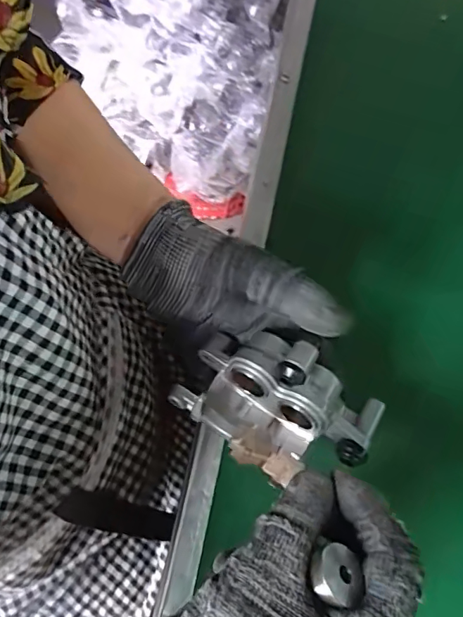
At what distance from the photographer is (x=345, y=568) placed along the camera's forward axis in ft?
0.641

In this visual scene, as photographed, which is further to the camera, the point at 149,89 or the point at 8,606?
the point at 149,89

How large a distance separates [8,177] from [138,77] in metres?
0.582

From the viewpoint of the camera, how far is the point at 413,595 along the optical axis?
0.186 m

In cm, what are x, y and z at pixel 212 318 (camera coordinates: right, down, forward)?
(-1.4, 0.7, 29.1)

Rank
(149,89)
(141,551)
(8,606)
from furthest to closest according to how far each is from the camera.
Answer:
1. (149,89)
2. (141,551)
3. (8,606)

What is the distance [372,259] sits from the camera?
1.272ft

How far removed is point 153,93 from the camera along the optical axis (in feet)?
2.315

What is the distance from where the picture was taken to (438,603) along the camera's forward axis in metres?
0.316

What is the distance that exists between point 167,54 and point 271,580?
67.9cm

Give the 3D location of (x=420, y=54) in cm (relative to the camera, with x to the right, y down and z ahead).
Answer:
(15.0, -20.5, 41.3)

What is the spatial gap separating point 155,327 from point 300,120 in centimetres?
22.0

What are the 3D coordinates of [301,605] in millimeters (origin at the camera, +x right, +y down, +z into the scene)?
(25, 112, 180)

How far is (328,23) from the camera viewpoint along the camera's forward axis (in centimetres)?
44.0

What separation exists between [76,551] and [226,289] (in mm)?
259

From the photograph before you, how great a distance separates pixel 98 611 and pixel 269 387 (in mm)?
296

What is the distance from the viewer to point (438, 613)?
1.036 ft

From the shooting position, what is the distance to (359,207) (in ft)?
1.312

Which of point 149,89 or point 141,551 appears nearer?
point 141,551

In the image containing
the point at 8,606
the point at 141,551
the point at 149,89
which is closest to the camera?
the point at 8,606

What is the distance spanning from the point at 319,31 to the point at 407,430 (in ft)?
1.131

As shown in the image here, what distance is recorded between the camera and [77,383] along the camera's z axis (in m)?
0.267
